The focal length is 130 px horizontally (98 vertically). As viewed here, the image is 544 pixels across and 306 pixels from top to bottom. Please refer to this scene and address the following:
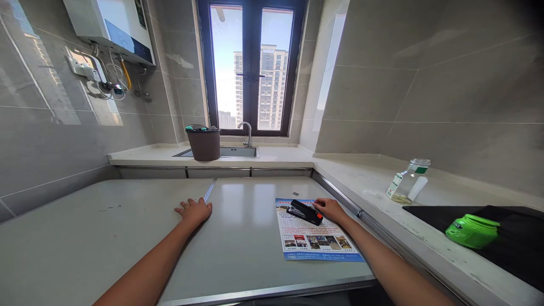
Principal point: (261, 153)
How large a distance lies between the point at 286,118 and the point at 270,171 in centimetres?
80.3

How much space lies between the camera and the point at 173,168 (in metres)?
0.895

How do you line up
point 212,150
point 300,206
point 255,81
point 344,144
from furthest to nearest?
1. point 255,81
2. point 344,144
3. point 212,150
4. point 300,206

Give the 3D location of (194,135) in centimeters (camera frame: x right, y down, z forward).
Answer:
(-39.9, -14.5, 79.1)

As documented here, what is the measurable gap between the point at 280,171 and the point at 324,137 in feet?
1.492

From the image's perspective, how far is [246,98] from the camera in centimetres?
127.9

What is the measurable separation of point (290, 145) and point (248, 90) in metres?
0.803

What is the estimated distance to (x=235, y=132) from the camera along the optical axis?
1.377m

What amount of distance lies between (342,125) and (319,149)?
0.269 meters

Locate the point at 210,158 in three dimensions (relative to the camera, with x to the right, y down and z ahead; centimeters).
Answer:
(-33.1, 4.4, 86.6)

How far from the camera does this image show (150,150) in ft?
3.435

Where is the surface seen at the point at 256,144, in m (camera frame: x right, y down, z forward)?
(-0.046, -0.119, 1.356)

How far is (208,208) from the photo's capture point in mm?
515

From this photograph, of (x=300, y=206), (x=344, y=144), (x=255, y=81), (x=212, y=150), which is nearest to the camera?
(x=300, y=206)

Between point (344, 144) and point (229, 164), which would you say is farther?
point (344, 144)

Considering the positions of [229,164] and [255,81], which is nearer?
[229,164]

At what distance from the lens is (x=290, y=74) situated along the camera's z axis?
1.163m

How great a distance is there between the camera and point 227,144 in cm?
131.7

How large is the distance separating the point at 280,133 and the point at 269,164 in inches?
27.06

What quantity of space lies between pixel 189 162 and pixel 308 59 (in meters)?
1.384

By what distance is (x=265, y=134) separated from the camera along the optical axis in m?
1.466

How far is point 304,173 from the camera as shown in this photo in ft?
3.126

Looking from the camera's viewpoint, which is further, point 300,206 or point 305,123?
point 305,123
